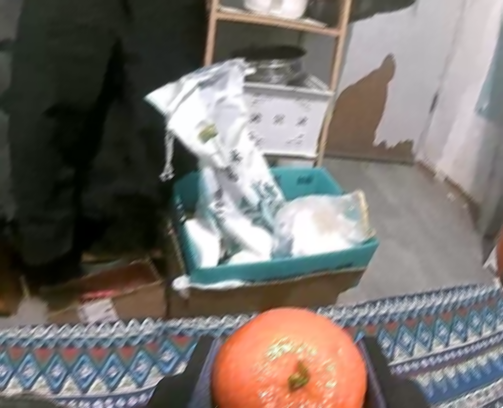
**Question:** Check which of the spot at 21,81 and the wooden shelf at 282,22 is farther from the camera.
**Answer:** Of the spot at 21,81 and the wooden shelf at 282,22, the camera is farther from the wooden shelf at 282,22.

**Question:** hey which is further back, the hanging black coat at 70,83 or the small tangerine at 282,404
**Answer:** In this photo, of the hanging black coat at 70,83 and the small tangerine at 282,404, the more distant one is the hanging black coat.

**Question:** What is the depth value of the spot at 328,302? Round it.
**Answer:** The z-distance from the camera to the spot at 328,302 is 71cm.

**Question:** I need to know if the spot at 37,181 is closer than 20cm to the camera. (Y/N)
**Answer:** N

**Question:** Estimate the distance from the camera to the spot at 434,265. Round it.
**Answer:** The spot at 434,265 appears at a camera distance of 123cm.

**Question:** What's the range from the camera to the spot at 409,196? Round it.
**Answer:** The depth at the spot at 409,196 is 165cm.

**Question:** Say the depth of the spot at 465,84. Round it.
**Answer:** The range from the camera to the spot at 465,84 is 161cm.

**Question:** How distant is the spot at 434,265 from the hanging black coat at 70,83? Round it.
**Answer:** The hanging black coat at 70,83 and the spot at 434,265 are 126cm apart.

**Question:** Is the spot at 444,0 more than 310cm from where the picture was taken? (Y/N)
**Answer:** N

